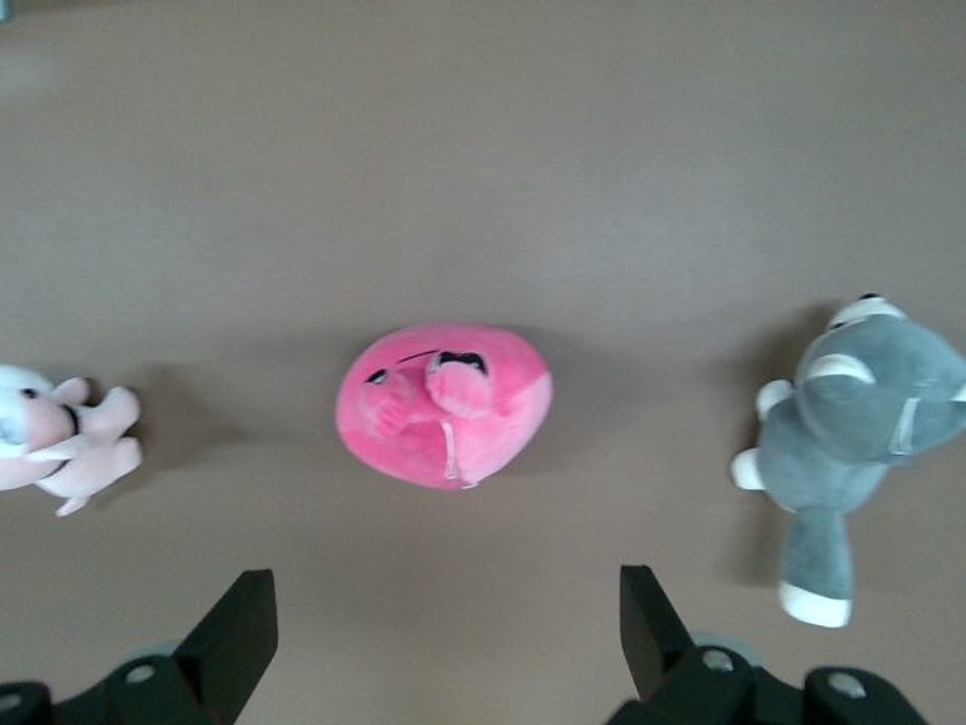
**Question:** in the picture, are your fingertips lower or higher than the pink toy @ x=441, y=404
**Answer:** lower

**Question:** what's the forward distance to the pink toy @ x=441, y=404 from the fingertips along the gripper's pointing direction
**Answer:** 27.0 cm

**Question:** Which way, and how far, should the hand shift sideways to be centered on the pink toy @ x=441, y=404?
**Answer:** 2.0 cm left

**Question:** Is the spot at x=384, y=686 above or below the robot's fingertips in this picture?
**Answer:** below

